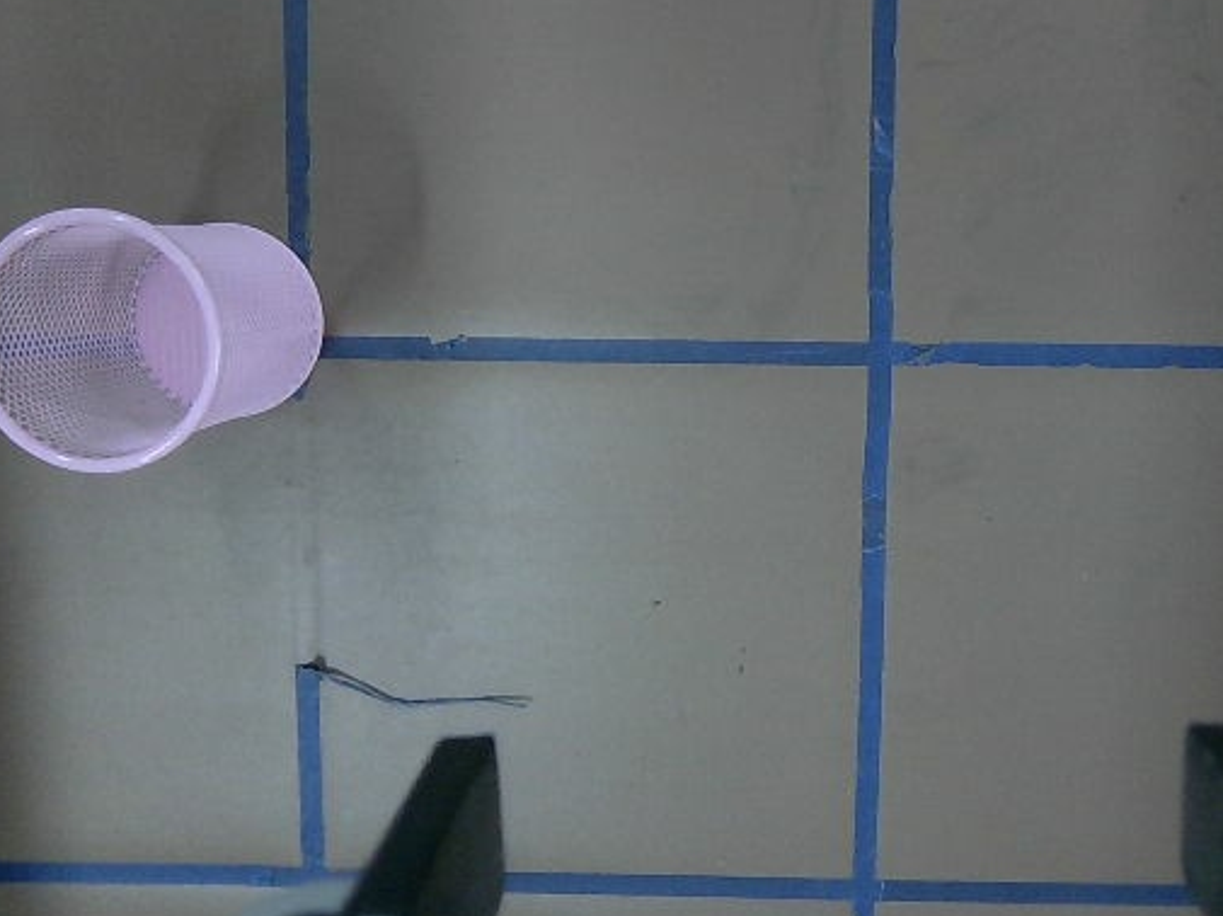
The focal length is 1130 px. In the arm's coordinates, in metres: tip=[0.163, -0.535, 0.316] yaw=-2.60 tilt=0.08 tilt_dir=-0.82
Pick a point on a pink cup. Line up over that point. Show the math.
Pink cup: at (129, 335)
Spot straight below the gripper: (794, 456)
Gap right in the picture ≈ -0.277 m
Gap up in the picture ≈ 0.057 m
Picture right, in the arm's axes = (cos(yaw), sin(yaw)) = (cos(-2.60), sin(-2.60)) = (-0.857, -0.516)
Picture up, in the arm's axes = (-sin(yaw), cos(yaw)) = (0.516, -0.857)
Move = gap right * picture right + gap up * picture up = -0.277 * (-0.857, -0.516) + 0.057 * (0.516, -0.857) = (0.267, 0.094) m
New position = tip + move = (0.163, -0.535) + (0.267, 0.094) = (0.430, -0.441) m
Length of the move = sqrt(0.267^2 + 0.094^2) = 0.283 m
Lined up to begin with (within 0.02 m)? 0.283 >= 0.02, so no
